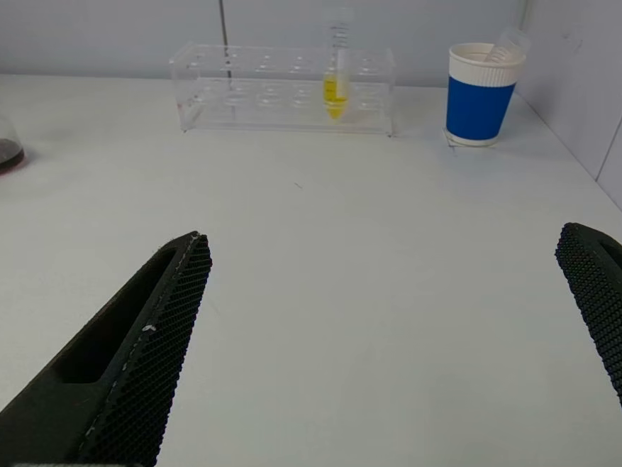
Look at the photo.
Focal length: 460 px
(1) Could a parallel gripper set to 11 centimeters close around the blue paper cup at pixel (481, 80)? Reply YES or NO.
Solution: YES
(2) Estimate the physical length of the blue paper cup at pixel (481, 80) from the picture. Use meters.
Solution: about 0.112 meters
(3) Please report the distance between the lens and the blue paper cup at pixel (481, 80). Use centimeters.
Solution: about 45.4 centimeters
